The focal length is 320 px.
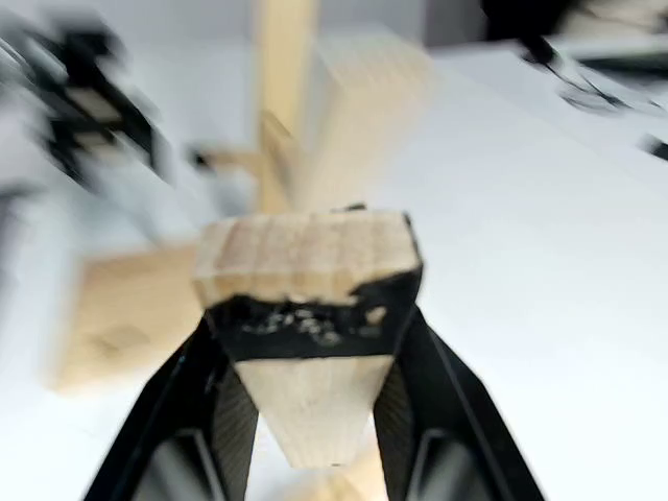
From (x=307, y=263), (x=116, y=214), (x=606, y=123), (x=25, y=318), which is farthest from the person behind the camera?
(x=606, y=123)

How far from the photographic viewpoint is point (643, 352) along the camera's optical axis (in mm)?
279

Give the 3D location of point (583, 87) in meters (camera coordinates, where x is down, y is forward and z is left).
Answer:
(-0.340, 0.586, -0.479)

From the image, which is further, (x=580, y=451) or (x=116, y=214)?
(x=116, y=214)

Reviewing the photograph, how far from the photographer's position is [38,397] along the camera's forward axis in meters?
0.23

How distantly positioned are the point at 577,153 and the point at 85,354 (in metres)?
0.63

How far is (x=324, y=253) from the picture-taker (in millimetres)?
55

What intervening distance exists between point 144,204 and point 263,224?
36.6cm

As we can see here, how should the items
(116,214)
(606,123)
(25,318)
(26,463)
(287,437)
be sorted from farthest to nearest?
(606,123)
(116,214)
(25,318)
(26,463)
(287,437)

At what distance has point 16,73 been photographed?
205 mm

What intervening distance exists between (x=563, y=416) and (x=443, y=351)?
26.1cm

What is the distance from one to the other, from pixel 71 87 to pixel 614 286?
0.50 metres

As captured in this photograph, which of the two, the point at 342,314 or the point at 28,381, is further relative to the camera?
the point at 28,381

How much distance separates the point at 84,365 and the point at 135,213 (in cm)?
17.8

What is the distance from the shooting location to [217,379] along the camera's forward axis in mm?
61

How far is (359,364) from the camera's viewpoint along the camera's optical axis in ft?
0.21

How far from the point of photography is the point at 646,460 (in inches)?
8.96

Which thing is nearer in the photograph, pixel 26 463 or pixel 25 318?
pixel 26 463

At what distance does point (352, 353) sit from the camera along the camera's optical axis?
0.06 meters

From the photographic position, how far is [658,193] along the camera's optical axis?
411 millimetres

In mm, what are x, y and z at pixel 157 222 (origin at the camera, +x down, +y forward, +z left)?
(-50, 345, 184)

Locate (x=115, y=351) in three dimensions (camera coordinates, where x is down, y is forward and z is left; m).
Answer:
(0.063, 0.244, 0.162)

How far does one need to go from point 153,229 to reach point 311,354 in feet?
1.11
